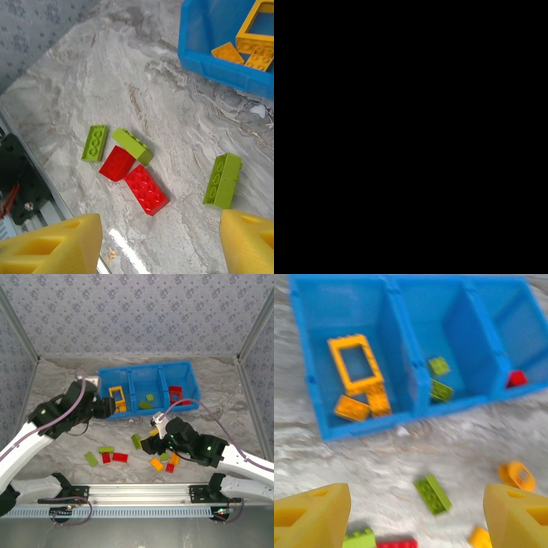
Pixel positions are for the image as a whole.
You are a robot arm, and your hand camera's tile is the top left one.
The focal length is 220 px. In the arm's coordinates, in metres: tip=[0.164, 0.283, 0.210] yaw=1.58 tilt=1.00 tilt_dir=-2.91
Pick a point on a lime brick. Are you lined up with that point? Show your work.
Lime brick: pixel (131, 146)
Going straight down, the gripper lands at: (216, 248)
Offset right in the image ≈ -0.095 m
Offset up in the image ≈ 0.132 m
Image right, in the arm's axes = (cos(yaw), sin(yaw)) = (cos(1.58), sin(1.58)) = (-0.009, 1.000)
Image up, in the arm's axes = (-sin(yaw), cos(yaw)) = (-1.000, -0.009)
Move = offset right · image right + offset up · image up = -0.095 · (-0.009, 1.000) + 0.132 · (-1.000, -0.009) = (-0.131, -0.096) m
New position = tip + move = (0.164, 0.283) + (-0.131, -0.096) = (0.033, 0.187) m
Length of the move = √((-0.131)² + (-0.096)²) = 0.162 m
Lined up (within 0.02 m)? 0.162 ≥ 0.02, so no
